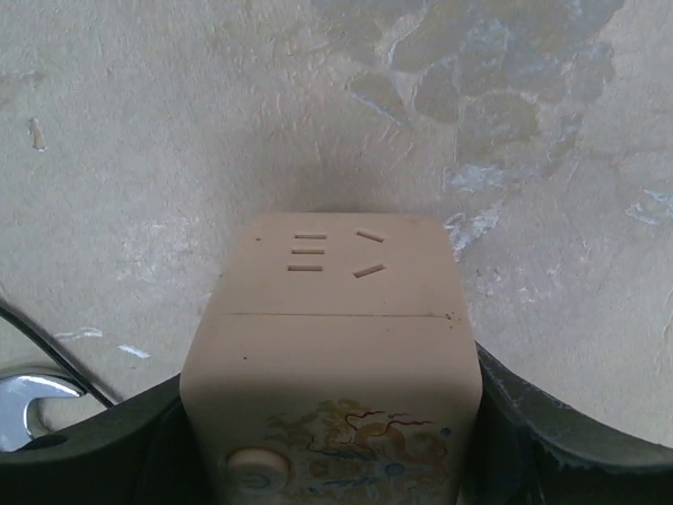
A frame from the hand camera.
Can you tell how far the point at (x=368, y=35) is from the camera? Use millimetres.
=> Around 148 mm.
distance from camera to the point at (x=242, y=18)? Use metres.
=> It's about 0.146 m away.
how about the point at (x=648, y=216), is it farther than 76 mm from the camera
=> Yes
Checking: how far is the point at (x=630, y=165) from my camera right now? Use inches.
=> 6.3 in, roughly.
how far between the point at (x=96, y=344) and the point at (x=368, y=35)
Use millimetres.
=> About 133 mm, straight-line.
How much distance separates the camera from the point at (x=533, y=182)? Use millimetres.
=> It's about 161 mm away.
